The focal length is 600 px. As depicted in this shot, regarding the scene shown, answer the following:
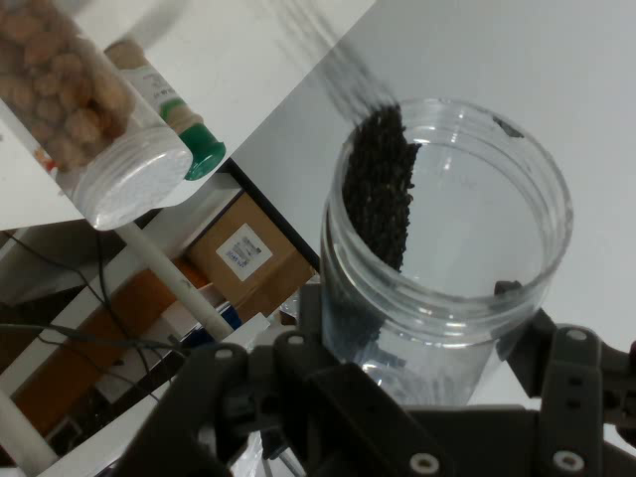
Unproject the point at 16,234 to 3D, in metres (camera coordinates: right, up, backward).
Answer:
(-0.630, 0.008, -1.265)

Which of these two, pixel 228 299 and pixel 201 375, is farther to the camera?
pixel 228 299

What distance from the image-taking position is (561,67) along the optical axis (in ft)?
2.789

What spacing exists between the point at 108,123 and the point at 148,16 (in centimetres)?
15.0

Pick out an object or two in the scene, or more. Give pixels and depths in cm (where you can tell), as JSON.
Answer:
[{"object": "green cap", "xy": [200, 149], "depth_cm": 40.8}, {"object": "clear plastic jar", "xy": [447, 248]}, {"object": "cardboard box", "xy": [248, 258], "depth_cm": 134.3}, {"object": "white table", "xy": [248, 49], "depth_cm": 57.2}]

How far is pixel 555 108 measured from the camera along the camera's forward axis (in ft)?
2.867

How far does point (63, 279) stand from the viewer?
159.1 centimetres

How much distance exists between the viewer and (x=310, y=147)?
42.37 inches

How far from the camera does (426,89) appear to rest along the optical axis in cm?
94.0

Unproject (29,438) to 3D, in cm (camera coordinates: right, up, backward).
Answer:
(-37.2, -25.9, -77.9)

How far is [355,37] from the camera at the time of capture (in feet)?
3.172

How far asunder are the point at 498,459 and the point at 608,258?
87.0 centimetres

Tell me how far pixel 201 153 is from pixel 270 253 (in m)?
0.919

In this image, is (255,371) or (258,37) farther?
(258,37)

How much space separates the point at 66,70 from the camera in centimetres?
30.3

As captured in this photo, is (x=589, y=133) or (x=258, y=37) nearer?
(x=258, y=37)

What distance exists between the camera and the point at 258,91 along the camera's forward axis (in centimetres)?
67.8

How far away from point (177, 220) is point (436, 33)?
616mm
